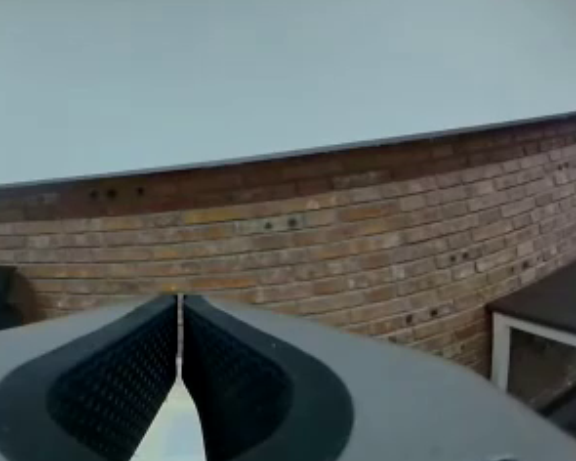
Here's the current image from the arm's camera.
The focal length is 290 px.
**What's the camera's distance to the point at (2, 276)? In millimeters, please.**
roughly 763 millimeters

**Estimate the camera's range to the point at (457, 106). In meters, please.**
roughly 1.041 meters

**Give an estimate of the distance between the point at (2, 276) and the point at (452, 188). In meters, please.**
roughly 1.735 meters

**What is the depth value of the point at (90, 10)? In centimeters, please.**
roughly 77.1 centimeters

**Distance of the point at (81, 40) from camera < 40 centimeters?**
no

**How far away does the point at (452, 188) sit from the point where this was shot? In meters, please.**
roughly 1.187 meters

